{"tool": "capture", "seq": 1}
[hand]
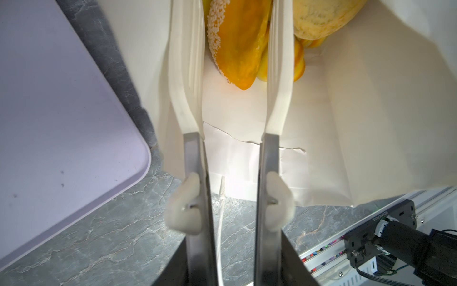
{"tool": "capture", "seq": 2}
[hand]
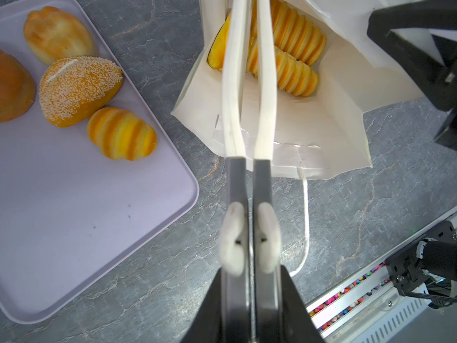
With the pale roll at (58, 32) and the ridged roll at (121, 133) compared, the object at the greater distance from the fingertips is the pale roll.
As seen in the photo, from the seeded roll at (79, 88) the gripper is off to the right.
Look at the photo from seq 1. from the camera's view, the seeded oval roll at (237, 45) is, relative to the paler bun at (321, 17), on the left.
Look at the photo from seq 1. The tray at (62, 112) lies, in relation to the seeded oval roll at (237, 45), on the left side of it in the image.
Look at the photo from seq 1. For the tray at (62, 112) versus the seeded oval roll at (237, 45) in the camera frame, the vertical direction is down.
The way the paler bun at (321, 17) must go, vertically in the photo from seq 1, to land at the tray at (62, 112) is down.
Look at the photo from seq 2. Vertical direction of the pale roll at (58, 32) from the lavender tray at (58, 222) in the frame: up
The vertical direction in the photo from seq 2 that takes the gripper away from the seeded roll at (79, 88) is down.
